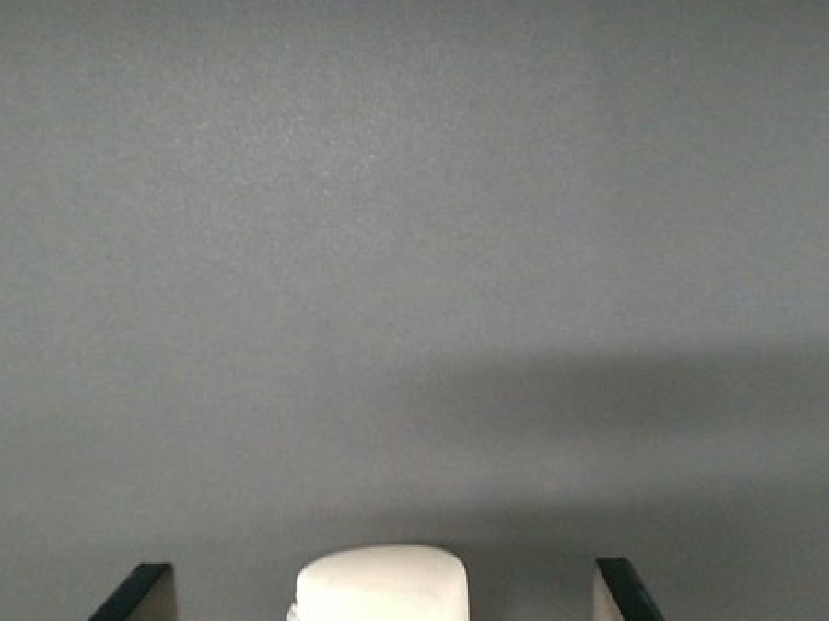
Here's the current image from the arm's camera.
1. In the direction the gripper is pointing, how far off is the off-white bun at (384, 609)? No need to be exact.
9 cm
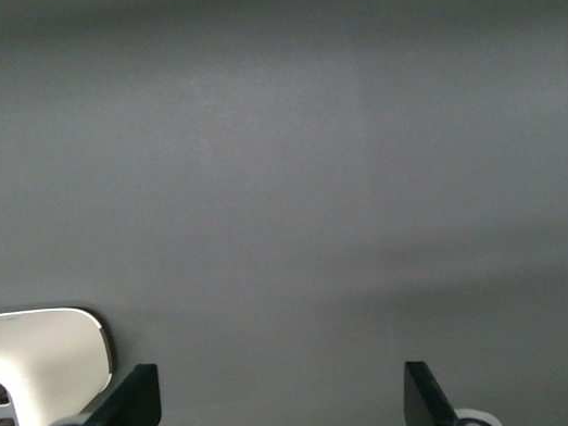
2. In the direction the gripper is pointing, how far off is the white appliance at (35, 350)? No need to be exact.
30 cm
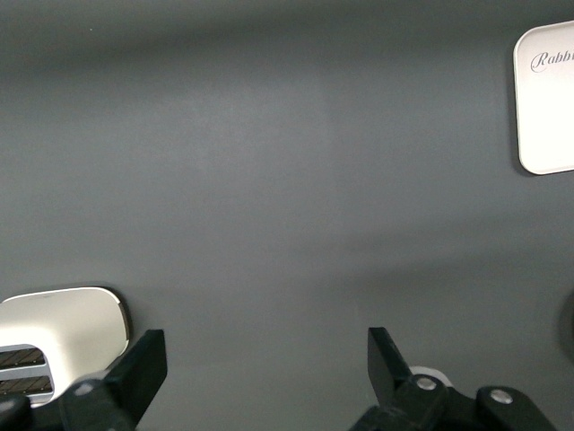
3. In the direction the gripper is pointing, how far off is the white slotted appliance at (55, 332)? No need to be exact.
29 cm
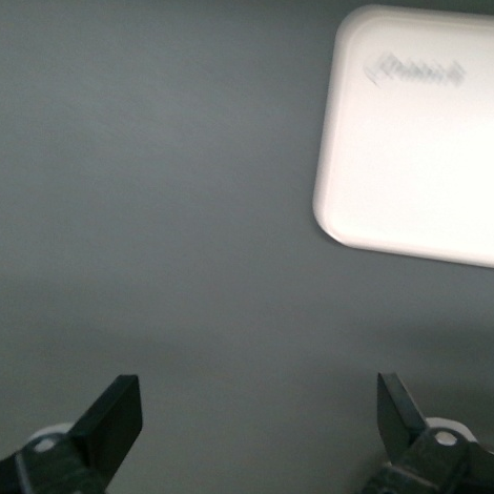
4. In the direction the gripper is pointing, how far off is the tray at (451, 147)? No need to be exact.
24 cm
